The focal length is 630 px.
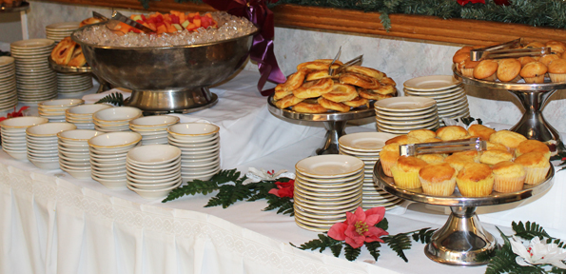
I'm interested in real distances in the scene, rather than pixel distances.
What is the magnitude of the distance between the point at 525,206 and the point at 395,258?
0.33 m

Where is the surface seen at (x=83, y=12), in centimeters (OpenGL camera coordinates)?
(-85, 53, -272)

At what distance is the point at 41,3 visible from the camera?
287 cm

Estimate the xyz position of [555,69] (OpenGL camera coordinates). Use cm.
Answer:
(54, 13, -123)

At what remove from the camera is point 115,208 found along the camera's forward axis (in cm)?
151

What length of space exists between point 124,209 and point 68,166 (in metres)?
0.22

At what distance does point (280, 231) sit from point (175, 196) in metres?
0.28

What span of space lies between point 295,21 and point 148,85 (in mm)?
554

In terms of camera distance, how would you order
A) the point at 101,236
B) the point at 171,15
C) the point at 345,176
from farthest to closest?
1. the point at 171,15
2. the point at 101,236
3. the point at 345,176

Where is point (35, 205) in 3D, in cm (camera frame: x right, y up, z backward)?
(-65, -18, -170)

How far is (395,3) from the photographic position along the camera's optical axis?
5.65ft

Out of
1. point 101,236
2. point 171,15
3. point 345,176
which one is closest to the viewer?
point 345,176

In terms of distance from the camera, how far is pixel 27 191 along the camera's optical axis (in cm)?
170

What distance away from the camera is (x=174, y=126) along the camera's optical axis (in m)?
1.57

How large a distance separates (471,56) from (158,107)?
87 cm

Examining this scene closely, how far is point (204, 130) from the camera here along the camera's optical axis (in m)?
1.55

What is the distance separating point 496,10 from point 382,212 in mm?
668

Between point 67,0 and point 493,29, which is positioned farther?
point 67,0

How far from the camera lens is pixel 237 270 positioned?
4.46 feet

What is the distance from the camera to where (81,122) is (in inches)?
68.6

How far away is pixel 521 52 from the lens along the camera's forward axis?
132 cm

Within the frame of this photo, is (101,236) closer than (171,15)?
Yes

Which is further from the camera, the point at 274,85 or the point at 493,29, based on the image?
the point at 274,85
